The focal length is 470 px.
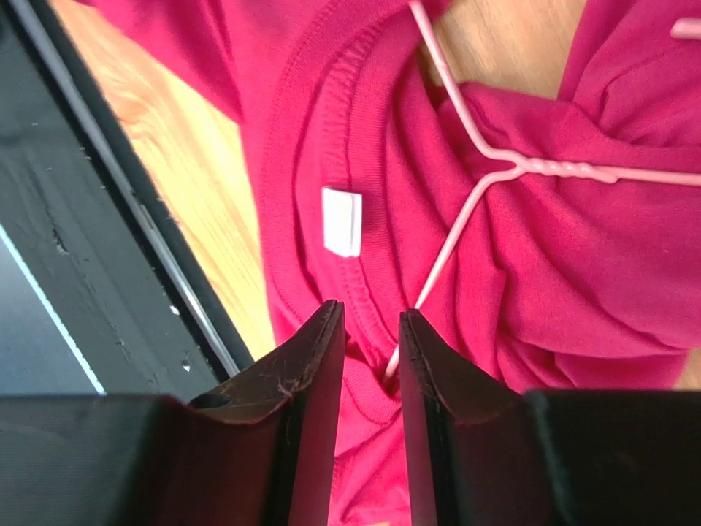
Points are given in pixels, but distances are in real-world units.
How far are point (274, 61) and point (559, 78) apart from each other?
4.51 inches

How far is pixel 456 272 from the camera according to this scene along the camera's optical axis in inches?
7.64

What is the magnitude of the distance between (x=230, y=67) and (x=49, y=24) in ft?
0.509

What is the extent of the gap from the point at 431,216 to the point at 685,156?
88 mm

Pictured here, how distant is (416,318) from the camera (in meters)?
0.126

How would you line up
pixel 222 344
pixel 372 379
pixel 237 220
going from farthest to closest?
pixel 222 344 > pixel 237 220 > pixel 372 379

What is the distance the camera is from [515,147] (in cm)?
17.1

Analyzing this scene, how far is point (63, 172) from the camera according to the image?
0.321m

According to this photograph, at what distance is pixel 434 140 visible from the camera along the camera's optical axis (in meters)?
0.185

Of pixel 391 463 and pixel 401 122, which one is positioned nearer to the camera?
pixel 401 122

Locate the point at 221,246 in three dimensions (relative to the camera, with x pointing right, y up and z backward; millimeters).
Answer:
(-76, 10, -285)

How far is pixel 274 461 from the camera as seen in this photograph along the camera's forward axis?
5.4cm

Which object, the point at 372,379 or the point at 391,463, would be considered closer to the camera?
the point at 372,379

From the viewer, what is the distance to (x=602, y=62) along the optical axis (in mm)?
146

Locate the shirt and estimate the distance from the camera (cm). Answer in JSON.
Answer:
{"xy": [623, 264], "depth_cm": 15.4}

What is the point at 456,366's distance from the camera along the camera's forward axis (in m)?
0.092

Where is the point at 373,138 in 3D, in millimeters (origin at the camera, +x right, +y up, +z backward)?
(9, 49, -185)

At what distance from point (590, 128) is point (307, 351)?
12.2cm
